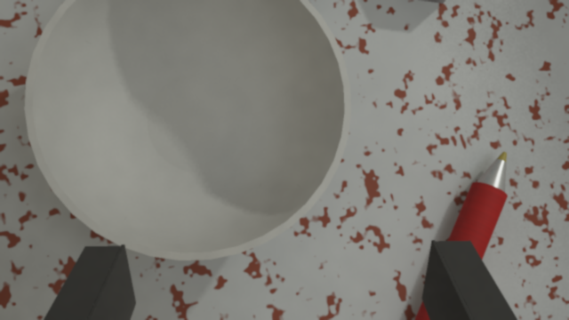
| the spot at (198, 252) vs the marker seen at (479, 212) farther | the marker seen at (479, 212) |
| the bowl seen at (188, 119) distance from viewpoint | 24.6 centimeters |
| the spot at (529, 72) observed depth | 28.2 centimeters |
| the spot at (42, 277) distance from viewpoint | 23.0 centimeters |
